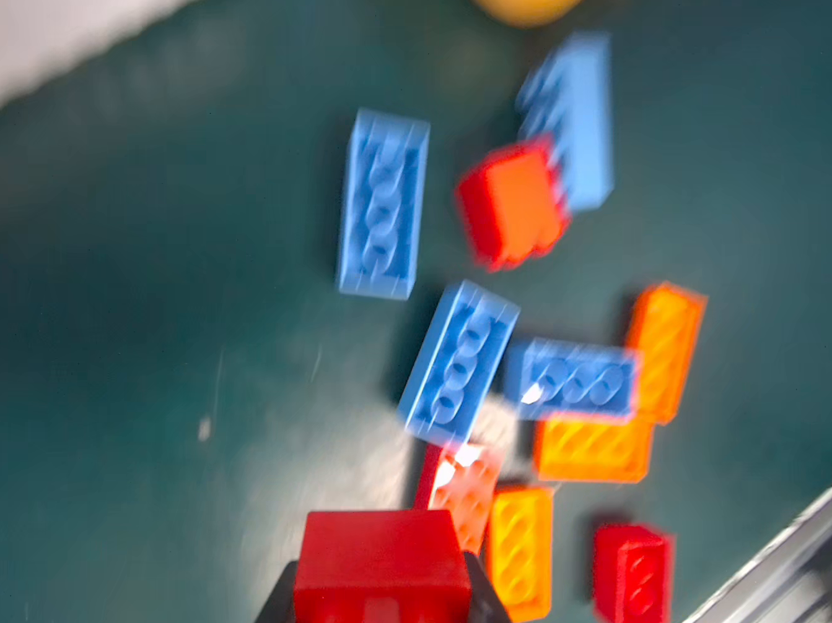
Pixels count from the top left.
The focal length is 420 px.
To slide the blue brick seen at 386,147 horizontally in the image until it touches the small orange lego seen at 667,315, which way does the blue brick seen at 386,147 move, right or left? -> Right
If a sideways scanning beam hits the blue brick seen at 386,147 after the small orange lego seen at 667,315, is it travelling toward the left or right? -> Left
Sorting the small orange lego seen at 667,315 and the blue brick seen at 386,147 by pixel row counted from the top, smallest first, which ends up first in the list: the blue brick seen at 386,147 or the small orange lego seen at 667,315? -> The blue brick
